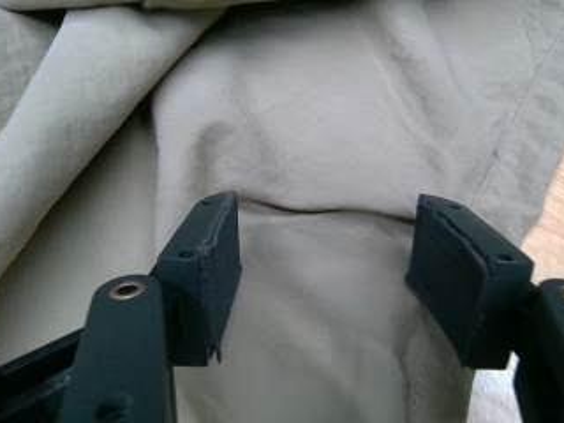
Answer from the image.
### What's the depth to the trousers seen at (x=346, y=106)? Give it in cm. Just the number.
12.8

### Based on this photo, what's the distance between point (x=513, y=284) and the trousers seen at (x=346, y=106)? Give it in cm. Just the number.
8.1

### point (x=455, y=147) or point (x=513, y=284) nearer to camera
point (x=513, y=284)

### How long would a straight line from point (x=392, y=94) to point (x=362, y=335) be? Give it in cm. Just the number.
8.3

